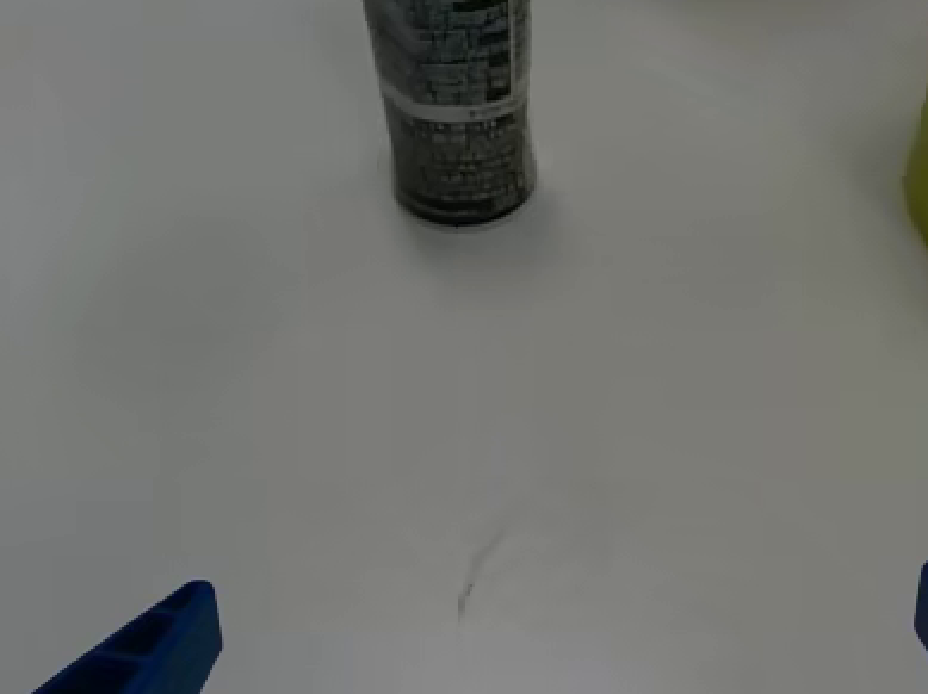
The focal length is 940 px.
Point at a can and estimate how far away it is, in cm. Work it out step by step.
Pixel: (449, 44)
Edge pixels: (370, 41), (530, 41)
Span in pixels = 530 - 370 = 160 px
Real span ~ 4.7 cm
Distance = focal length * real span / span in pixels = 940 * 4.7 / 160 = 27.6 cm
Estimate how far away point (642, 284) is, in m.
0.30
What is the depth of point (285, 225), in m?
0.31
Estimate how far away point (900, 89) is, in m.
0.38
